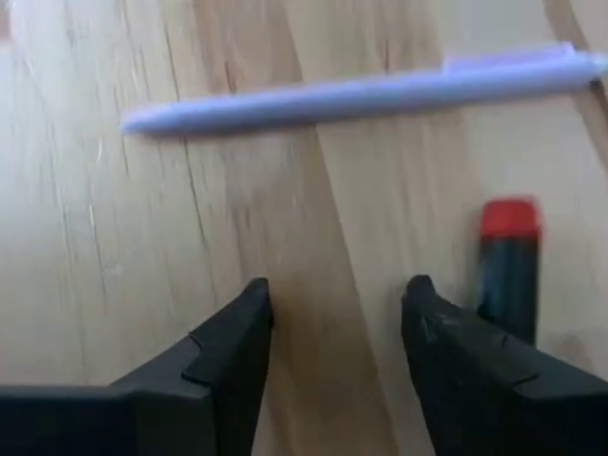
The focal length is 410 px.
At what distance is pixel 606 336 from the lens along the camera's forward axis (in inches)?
4.21

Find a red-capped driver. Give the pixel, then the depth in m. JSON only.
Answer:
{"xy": [509, 274], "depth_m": 0.101}

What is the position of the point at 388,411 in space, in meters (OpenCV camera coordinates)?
(0.021, 0.047, 0.104)

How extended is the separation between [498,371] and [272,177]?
0.248 feet

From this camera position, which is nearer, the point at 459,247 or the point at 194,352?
the point at 194,352

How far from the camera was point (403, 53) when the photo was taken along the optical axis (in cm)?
12.3

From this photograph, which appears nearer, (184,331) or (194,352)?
(194,352)

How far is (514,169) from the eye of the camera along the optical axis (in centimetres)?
11.6

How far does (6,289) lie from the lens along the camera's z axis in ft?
0.36

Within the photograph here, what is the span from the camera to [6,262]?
0.369 ft

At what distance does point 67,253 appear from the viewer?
4.44 inches

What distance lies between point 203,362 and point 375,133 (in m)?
0.08

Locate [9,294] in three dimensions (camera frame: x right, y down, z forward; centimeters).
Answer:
(-8.1, 1.8, 11.1)

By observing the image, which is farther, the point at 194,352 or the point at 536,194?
the point at 536,194

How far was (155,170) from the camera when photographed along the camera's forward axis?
11.7 cm

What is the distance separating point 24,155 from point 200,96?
54 mm

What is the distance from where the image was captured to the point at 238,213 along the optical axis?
114mm

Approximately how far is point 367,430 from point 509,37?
0.394 ft
